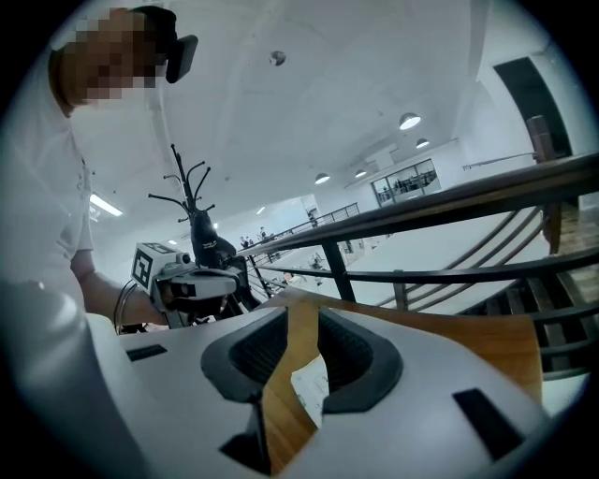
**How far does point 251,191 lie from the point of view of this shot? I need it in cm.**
Its depth is about 452.2 centimetres.

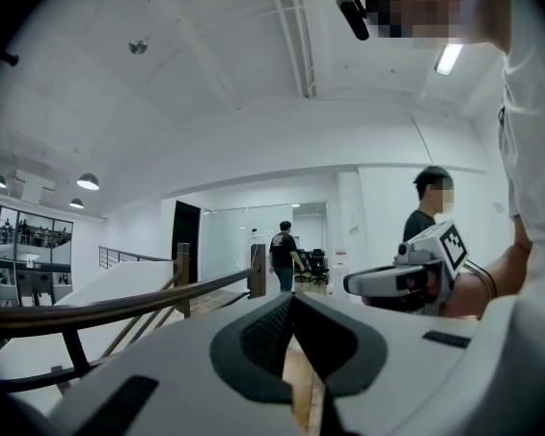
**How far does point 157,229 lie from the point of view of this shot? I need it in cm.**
Its depth is about 286.9 centimetres.

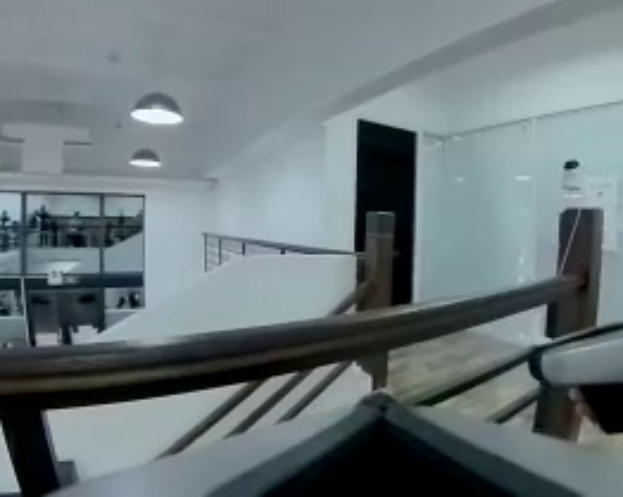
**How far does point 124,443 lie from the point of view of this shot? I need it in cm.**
Its depth is about 182.9 centimetres.

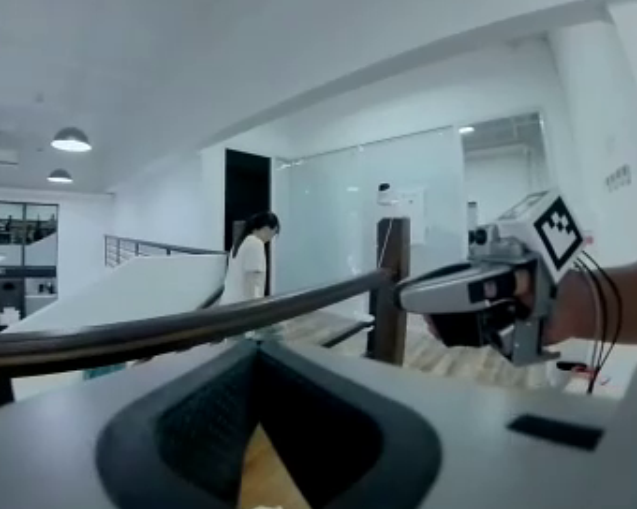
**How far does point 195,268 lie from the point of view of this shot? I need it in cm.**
Its depth is about 224.2 centimetres.

